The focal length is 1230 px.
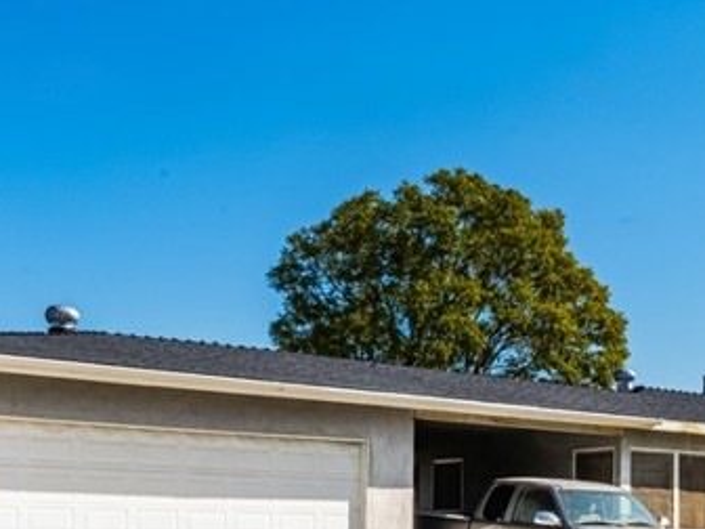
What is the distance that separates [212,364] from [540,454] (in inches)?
261

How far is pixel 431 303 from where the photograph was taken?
1455 inches

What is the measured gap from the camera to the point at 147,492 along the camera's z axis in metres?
14.3

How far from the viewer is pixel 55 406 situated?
1390 centimetres

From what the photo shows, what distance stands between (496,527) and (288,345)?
2380cm

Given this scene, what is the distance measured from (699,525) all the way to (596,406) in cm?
285

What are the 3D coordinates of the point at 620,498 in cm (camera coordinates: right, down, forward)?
(343, 300, 1533)

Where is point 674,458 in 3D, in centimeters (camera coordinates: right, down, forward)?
(510, 306, 1886)

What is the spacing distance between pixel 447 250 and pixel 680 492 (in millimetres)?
19679

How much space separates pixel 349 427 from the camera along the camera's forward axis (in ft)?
51.8

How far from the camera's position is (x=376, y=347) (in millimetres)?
37153

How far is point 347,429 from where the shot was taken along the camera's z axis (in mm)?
15752

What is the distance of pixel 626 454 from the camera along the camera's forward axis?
18235mm

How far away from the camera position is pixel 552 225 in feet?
129

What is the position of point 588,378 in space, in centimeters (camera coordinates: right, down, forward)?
(740, 357, 3785)

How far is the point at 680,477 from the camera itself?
18948 millimetres
